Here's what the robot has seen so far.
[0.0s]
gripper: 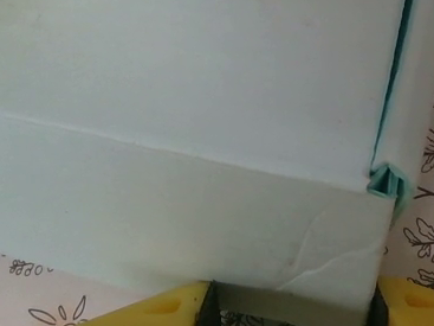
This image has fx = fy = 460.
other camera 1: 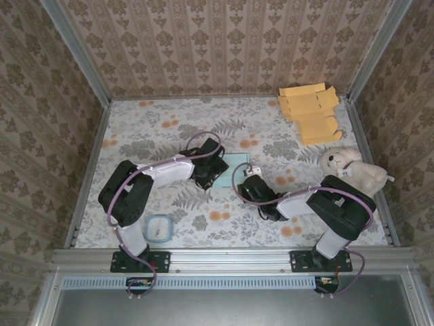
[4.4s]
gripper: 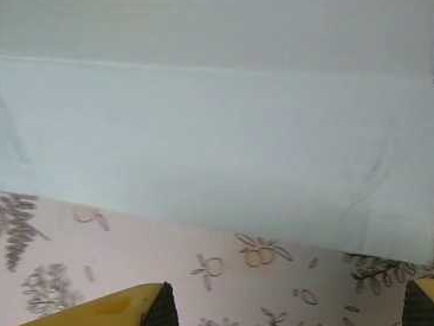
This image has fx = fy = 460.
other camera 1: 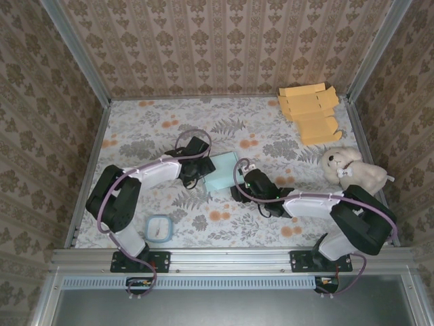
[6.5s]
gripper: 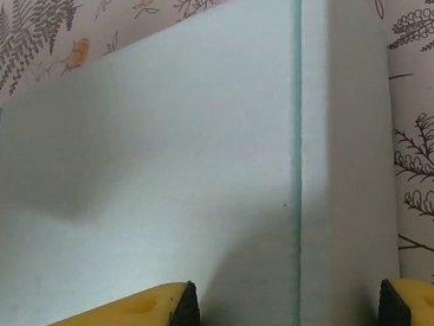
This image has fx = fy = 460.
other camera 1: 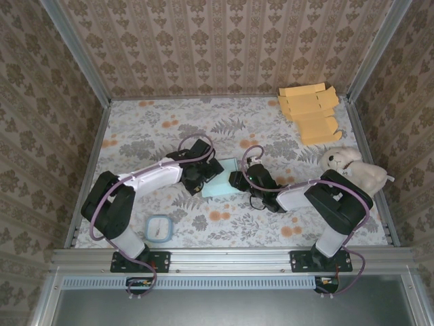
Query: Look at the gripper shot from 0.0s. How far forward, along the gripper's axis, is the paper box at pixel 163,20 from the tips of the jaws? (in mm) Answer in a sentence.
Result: Ignoring sideways offset, the paper box at pixel 163,20 is ahead of the fingertips along the tool axis by 19 millimetres.
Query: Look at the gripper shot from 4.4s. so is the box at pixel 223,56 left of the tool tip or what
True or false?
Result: True
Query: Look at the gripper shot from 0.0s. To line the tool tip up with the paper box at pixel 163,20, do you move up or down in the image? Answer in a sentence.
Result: As shown by the wrist cam, the gripper reaches the paper box at pixel 163,20 in aim by moving up.
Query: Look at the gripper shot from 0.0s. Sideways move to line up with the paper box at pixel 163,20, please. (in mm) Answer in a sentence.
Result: In the left-right direction, the paper box at pixel 163,20 is displaced from the claw by 24 millimetres left.
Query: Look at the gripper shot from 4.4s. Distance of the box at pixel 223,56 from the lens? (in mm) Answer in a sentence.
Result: Seen from the camera, the box at pixel 223,56 lies at a depth of 122 millimetres.
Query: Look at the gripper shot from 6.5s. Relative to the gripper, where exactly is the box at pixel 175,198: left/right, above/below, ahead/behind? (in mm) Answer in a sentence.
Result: In the end effector's own frame, reaching the box at pixel 175,198 takes a move of 27 millimetres left, 10 millimetres up and 23 millimetres forward.
